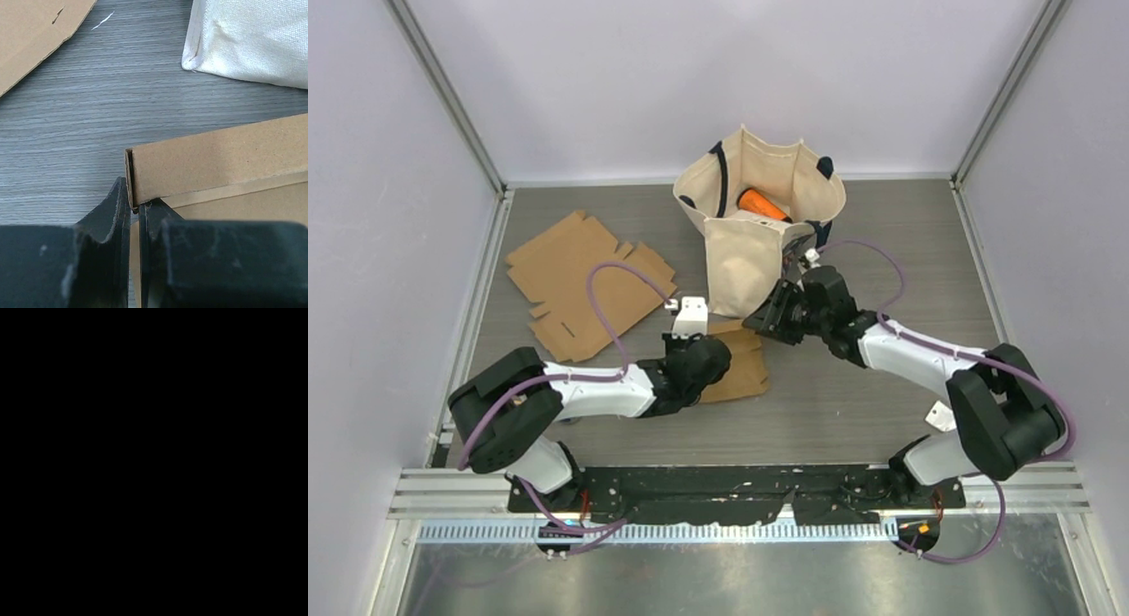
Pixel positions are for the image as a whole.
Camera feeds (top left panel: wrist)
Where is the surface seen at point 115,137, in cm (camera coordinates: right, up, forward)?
(-3.0, 1.3, 19.4)

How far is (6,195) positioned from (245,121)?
7.55 inches

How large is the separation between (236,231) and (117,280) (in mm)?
41

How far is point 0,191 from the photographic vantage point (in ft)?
0.610

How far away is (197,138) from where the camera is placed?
0.105 meters

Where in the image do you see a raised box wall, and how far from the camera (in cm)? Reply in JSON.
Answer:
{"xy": [235, 157], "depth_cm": 10.2}

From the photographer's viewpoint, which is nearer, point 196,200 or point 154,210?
point 154,210

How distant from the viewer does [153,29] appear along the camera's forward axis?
0.693ft

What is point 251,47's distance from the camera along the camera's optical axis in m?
0.173

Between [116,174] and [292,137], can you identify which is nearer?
[292,137]

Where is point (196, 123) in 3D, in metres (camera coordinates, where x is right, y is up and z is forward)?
(0.033, 0.023, 0.196)

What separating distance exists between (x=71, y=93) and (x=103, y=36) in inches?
2.23

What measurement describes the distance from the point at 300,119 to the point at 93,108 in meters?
0.144

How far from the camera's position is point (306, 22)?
0.145 meters

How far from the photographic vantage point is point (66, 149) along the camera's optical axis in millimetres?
192

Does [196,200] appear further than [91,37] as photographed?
No

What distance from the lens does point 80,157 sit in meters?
0.191

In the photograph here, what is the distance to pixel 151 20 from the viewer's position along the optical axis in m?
0.213
